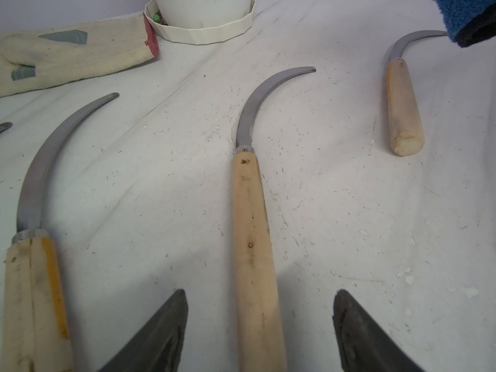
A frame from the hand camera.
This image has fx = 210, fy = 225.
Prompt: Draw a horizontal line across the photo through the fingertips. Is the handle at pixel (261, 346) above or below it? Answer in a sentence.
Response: The handle at pixel (261, 346) appears below the fingertips in the photo.

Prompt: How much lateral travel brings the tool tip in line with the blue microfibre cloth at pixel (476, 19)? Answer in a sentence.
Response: The lateral move that lines the hand up with the blue microfibre cloth at pixel (476, 19) is 5.6 inches to the right.

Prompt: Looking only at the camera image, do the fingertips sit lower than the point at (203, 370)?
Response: No.

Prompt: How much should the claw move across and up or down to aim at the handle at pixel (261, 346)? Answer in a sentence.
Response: Aiming the tool tip at the handle at pixel (261, 346) without moving forward requires 0.1 inches to the left and 0.7 inches down.

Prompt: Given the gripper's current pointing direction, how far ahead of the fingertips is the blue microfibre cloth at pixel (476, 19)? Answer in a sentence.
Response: For the fingertips to be even with the blue microfibre cloth at pixel (476, 19), the arm must advance 4.3 inches.

